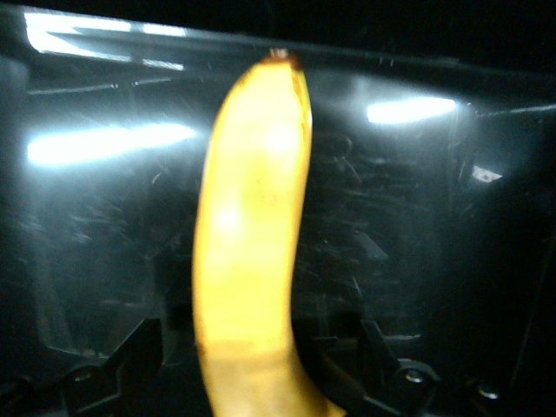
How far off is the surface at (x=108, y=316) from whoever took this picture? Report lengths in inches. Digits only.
6.2
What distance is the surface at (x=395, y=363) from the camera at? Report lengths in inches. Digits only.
4.6
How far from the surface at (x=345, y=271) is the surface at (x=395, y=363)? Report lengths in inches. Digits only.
1.7
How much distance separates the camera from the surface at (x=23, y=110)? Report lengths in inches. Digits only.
5.6
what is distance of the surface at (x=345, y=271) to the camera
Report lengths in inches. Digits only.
5.9
